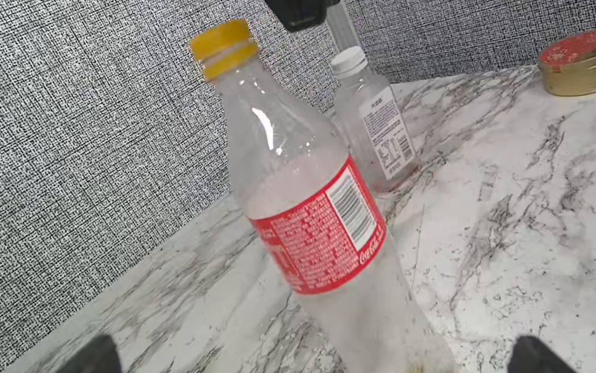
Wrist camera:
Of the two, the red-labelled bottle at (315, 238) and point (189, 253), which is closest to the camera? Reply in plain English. The red-labelled bottle at (315, 238), it seems.
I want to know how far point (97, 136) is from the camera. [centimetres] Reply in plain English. It's about 65.7 cm away.
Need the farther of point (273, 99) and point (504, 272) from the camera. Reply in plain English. Farther: point (504, 272)
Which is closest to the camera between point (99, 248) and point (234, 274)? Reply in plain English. Point (234, 274) is nearer.
